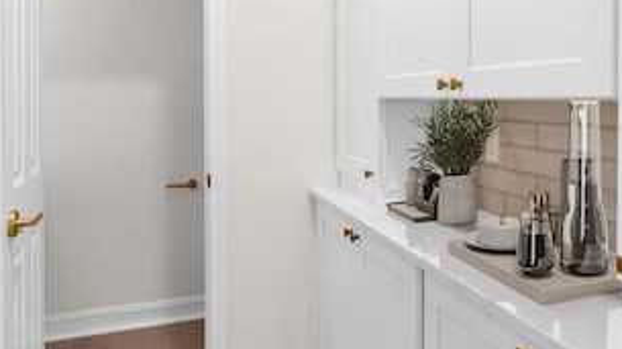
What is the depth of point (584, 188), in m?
1.226
